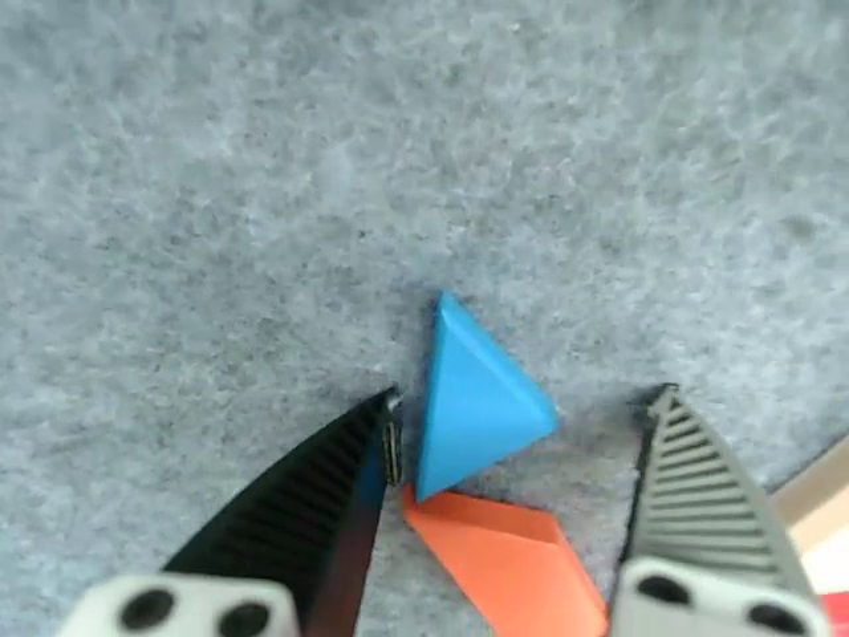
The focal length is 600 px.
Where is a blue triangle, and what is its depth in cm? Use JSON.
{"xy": [471, 400], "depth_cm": 10.7}
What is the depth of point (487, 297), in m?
0.106
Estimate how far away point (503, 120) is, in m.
0.090
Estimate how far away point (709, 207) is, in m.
0.097
